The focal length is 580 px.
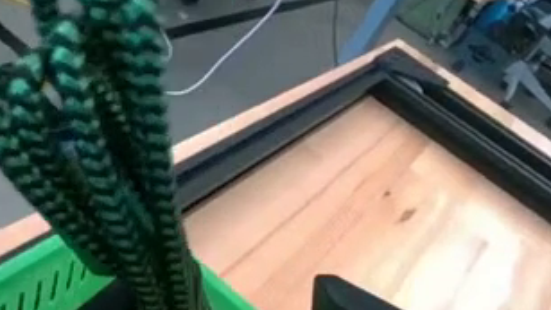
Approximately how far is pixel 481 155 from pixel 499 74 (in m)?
3.623

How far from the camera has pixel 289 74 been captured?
2580mm

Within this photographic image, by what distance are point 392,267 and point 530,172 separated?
0.221m

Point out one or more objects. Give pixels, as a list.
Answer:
- green braided cable (112, 146)

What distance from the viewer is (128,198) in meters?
0.074

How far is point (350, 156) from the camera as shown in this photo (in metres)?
0.419

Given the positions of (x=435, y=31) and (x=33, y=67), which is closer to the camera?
(x=33, y=67)

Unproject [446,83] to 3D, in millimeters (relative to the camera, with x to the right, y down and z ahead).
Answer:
(149, -63, 562)

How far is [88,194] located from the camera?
0.073 m

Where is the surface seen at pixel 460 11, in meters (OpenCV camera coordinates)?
(1.063, -0.836, 3.729)

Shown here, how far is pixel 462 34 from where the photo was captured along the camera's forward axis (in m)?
3.748

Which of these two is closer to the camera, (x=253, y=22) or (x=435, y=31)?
(x=253, y=22)

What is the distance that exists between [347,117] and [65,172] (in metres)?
0.403

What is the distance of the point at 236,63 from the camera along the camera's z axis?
2429 mm

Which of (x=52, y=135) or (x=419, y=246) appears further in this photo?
(x=419, y=246)

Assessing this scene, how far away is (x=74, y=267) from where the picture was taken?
178mm

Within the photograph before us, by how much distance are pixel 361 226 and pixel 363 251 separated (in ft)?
0.074

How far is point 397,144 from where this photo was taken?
47.1cm
